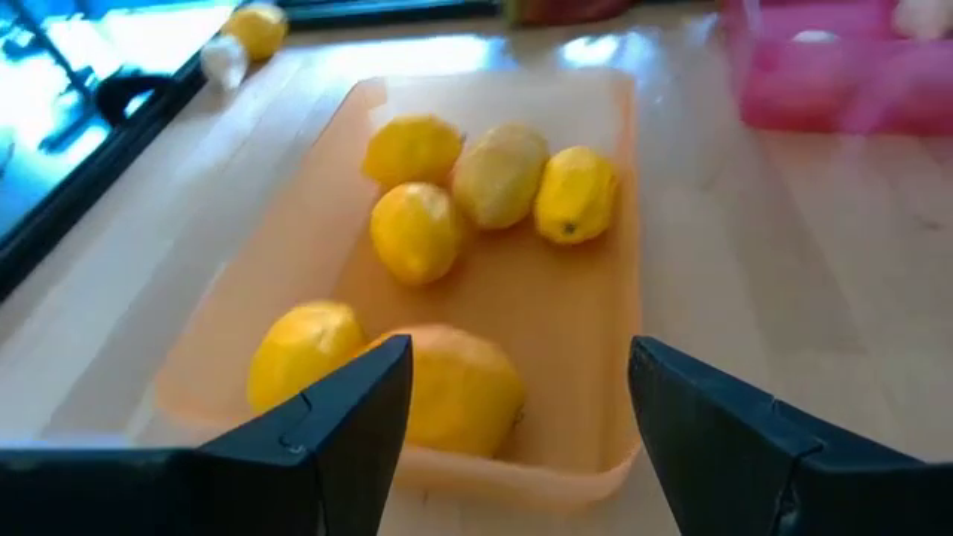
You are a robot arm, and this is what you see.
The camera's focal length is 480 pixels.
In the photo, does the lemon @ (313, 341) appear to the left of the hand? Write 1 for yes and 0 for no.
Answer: 1
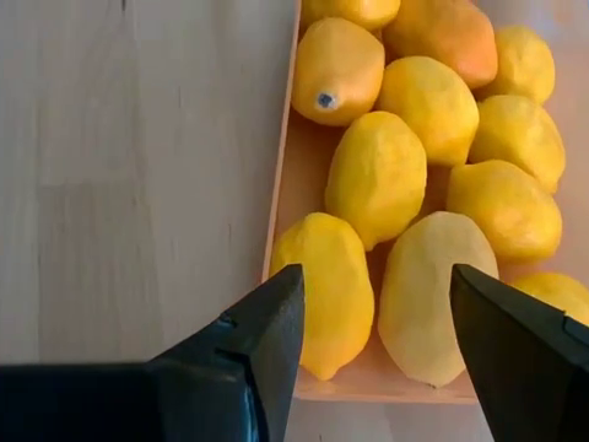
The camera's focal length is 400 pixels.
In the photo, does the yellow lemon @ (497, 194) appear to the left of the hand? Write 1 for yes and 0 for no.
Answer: 0
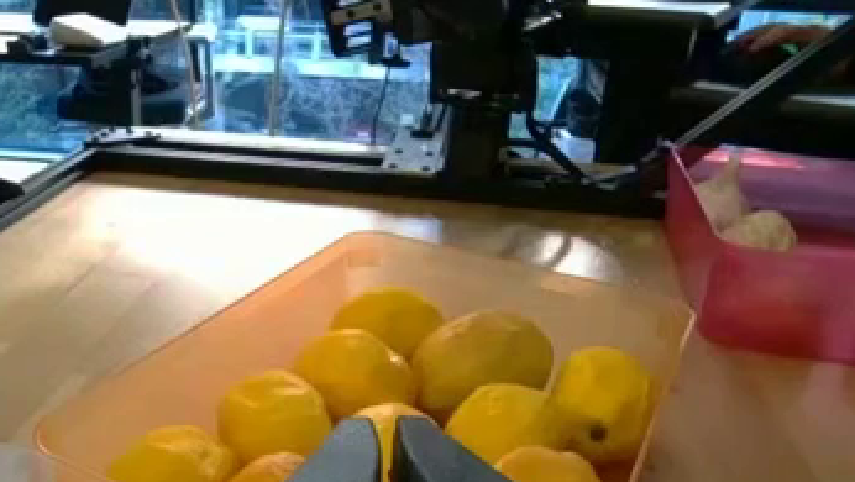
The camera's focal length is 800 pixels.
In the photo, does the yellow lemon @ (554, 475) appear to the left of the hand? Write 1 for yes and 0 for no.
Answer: 0
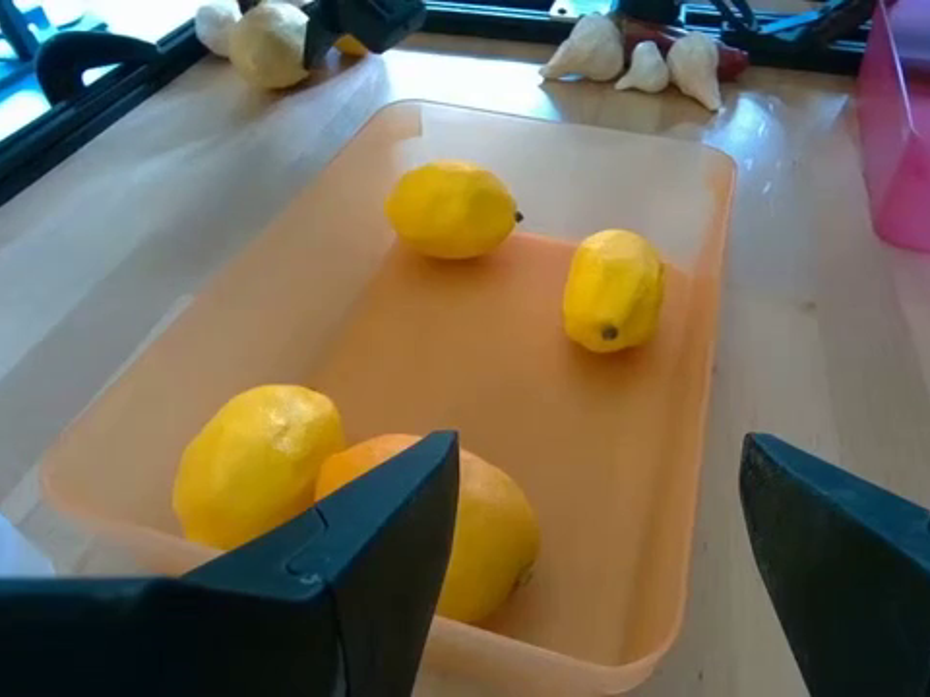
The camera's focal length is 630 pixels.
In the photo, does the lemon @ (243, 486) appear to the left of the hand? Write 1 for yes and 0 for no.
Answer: 1
